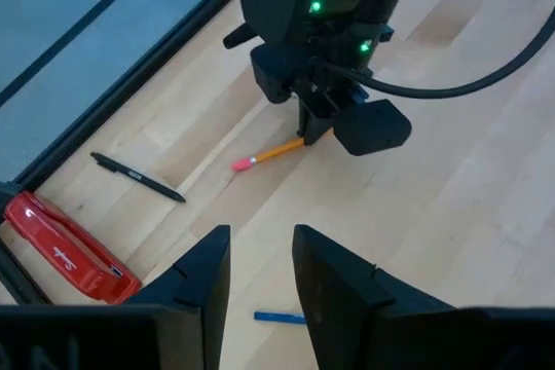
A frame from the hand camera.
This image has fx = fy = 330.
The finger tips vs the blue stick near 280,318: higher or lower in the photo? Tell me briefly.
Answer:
In the photo, the finger tips appear higher than the blue stick near 280,318.
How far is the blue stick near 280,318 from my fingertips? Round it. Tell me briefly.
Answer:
26 cm in a straight line.
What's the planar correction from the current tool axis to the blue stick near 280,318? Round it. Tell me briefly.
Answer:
It's 4 cm right and 19 cm down.
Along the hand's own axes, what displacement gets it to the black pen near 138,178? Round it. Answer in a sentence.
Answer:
The gripper should go 13 cm left, 7 cm down and 30 cm forward.
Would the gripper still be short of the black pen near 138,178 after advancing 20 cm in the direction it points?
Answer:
Yes
